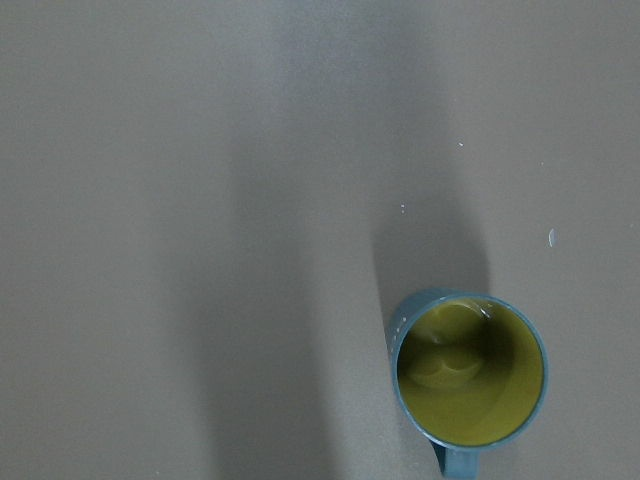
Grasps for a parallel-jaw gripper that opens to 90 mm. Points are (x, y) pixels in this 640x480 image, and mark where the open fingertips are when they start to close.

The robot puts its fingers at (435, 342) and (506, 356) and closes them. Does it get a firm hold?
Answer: No

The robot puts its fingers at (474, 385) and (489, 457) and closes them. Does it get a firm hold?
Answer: Yes

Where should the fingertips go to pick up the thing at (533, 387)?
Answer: [[380, 319], [530, 312]]

